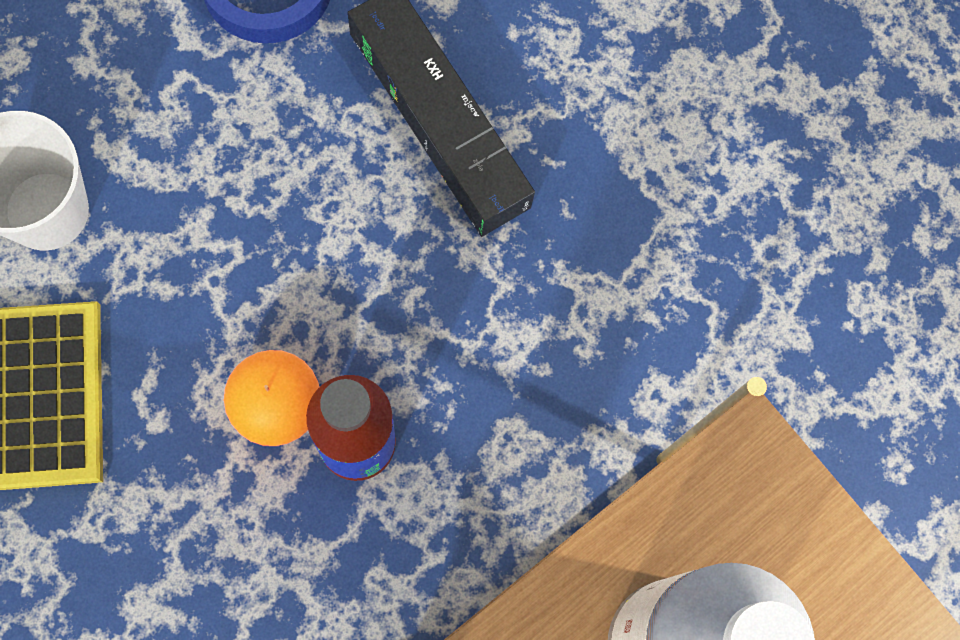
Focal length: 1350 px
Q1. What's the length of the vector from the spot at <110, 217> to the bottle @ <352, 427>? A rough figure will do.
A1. roughly 0.31 m

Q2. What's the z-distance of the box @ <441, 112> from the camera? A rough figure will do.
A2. roughly 0.99 m

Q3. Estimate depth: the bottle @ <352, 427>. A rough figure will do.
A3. roughly 0.82 m

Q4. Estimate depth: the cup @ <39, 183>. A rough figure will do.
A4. roughly 1.00 m

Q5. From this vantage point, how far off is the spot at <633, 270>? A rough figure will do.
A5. roughly 1.01 m

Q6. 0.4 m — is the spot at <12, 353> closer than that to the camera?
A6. no

